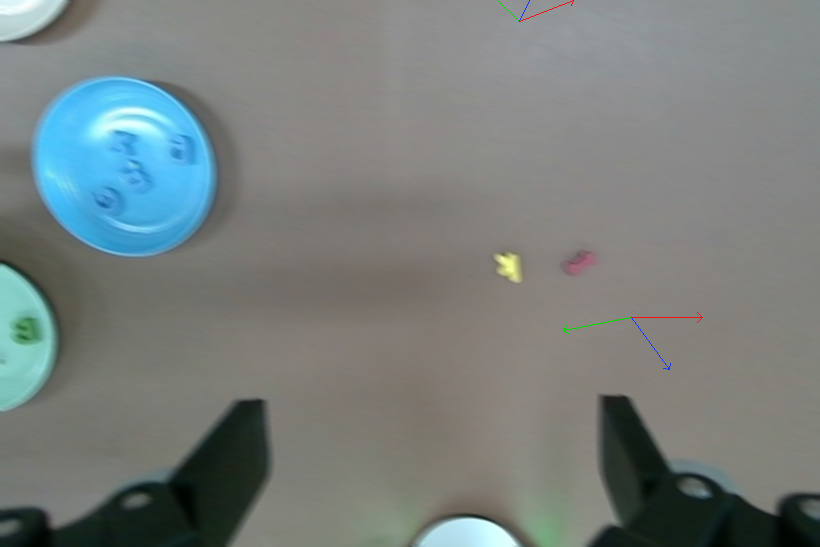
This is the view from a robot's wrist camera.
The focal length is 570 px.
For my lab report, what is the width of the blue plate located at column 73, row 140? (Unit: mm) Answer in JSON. {"value_mm": 198}
